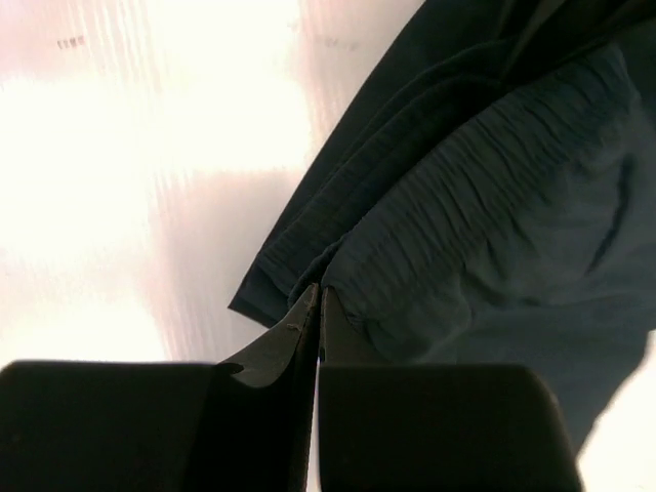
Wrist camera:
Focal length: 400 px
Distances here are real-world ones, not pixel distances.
How distant is pixel (x=276, y=250) from pixel (x=87, y=248)? Reply in plain English.
Close to 3.7 in.
How distant is pixel (x=499, y=137) from pixel (x=506, y=78)? Reply in plain English.
Close to 1.6 in.
How distant is pixel (x=66, y=88) from pixel (x=176, y=170)? Reply in plain English.
Close to 2.4 in.
Is pixel (x=176, y=170) more than 20 in from where the picture was taken? (yes/no)
no
Could you figure out which of pixel (x=87, y=248) and pixel (x=499, y=137) is farther away? Reply in plain English.
It's pixel (x=87, y=248).
Let me know the depth of pixel (x=506, y=78). Reply in plain English.
Pixel (x=506, y=78) sits about 7.6 in away.
